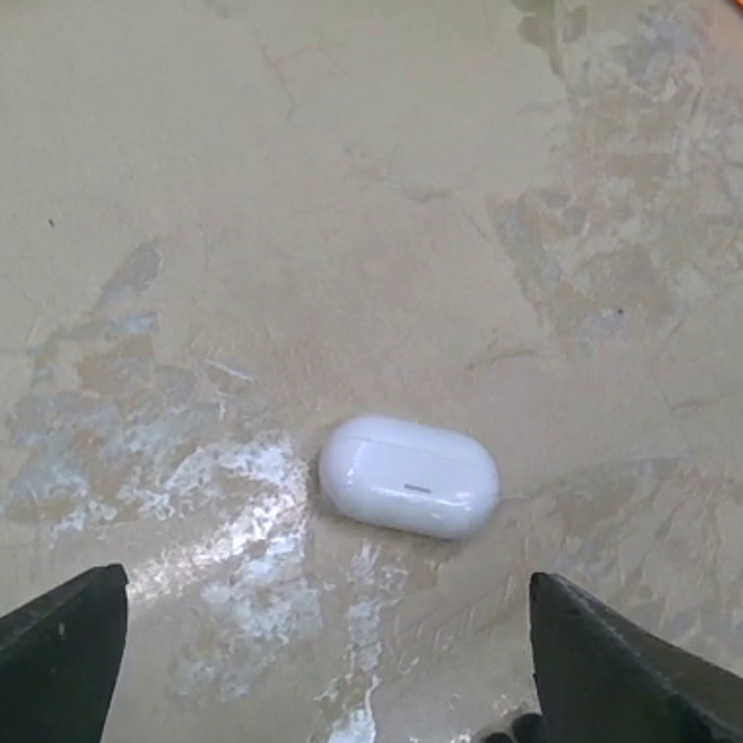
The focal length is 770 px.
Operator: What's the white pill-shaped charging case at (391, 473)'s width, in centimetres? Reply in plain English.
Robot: The white pill-shaped charging case at (391, 473): about 3.7 centimeters.
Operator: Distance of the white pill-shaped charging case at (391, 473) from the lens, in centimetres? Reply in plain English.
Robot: Its depth is about 26.7 centimeters.
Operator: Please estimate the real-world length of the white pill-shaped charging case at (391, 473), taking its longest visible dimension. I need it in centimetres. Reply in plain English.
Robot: It measures roughly 6.5 centimeters.
